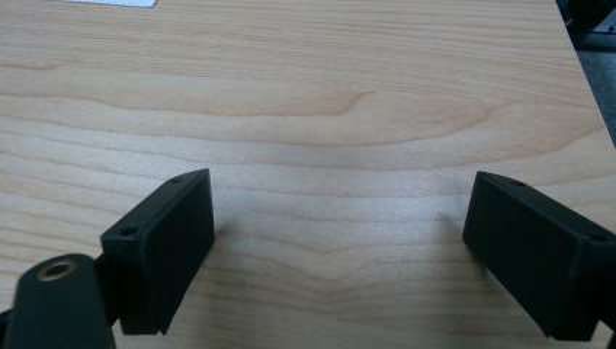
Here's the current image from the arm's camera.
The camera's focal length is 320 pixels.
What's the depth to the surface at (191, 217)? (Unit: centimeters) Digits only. 7.5
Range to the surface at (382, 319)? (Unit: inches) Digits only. 3.5
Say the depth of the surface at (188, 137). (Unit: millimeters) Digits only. 119
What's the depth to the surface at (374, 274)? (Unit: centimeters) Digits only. 9.5
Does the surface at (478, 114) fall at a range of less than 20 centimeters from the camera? Yes
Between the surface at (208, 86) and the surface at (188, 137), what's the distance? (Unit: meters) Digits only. 0.026
